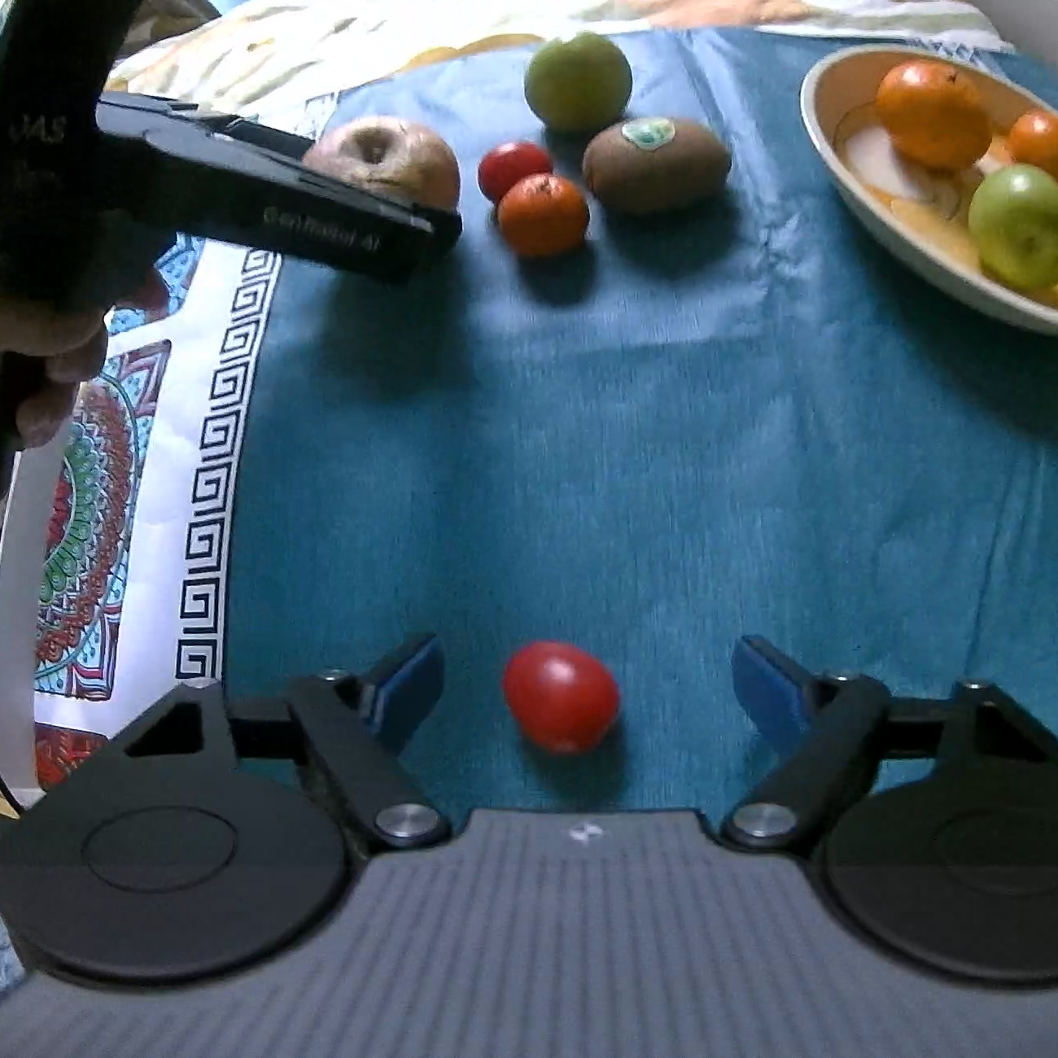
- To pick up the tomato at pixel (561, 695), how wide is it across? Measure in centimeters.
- About 3.6 centimeters
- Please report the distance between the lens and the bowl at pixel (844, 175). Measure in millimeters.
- About 203 millimeters
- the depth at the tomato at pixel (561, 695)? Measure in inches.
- About 6.5 inches
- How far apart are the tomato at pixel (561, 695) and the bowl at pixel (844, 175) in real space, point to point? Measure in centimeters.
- About 22.0 centimeters
